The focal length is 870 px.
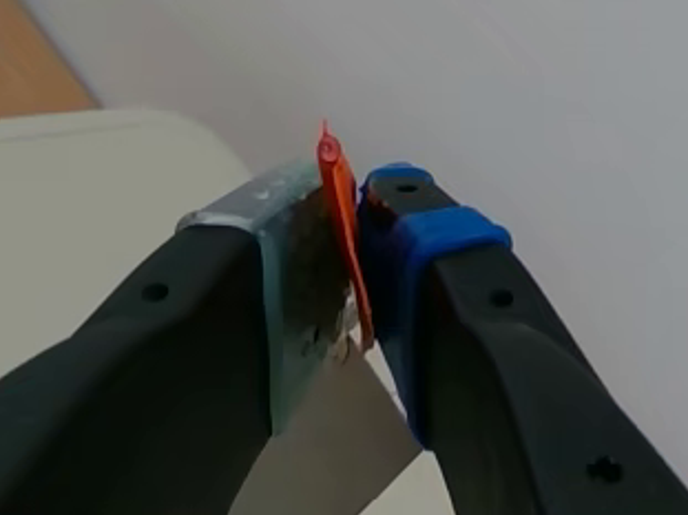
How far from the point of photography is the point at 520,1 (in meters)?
0.595

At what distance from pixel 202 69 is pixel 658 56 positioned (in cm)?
44.9

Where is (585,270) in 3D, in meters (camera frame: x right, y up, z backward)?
(0.173, -0.010, -0.611)

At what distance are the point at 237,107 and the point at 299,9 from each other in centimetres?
12.1

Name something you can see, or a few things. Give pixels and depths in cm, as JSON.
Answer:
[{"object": "orange handle", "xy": [337, 200], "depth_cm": 12.4}]

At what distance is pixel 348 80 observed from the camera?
2.346ft

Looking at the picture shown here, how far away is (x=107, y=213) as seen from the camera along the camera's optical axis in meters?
0.539

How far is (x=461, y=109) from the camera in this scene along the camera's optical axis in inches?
25.54

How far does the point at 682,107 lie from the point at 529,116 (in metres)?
0.113

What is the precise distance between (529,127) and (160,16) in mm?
419

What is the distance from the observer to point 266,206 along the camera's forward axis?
11.3 centimetres

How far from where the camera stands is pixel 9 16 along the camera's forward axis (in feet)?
3.239

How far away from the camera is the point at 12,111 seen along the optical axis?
35.11 inches

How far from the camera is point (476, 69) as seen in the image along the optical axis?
632mm

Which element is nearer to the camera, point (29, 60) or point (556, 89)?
point (556, 89)

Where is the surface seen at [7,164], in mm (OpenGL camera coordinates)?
(-197, 56, -528)

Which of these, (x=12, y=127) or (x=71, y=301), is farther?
(x=12, y=127)

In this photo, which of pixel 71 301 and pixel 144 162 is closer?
pixel 71 301
